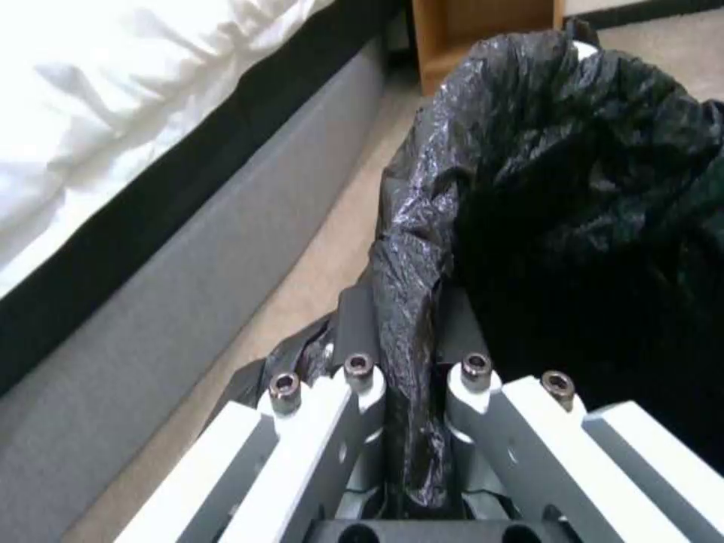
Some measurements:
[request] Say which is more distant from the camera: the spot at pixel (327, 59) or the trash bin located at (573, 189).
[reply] the spot at pixel (327, 59)
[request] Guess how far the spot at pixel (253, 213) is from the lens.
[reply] about 26.6 inches
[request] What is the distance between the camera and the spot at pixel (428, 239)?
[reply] about 4.0 inches
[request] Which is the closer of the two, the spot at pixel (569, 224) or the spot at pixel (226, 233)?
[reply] the spot at pixel (569, 224)
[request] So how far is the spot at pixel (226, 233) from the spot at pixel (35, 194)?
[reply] about 11.4 inches
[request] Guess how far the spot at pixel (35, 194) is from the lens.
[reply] about 13.8 inches
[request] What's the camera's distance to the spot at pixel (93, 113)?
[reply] about 15.8 inches
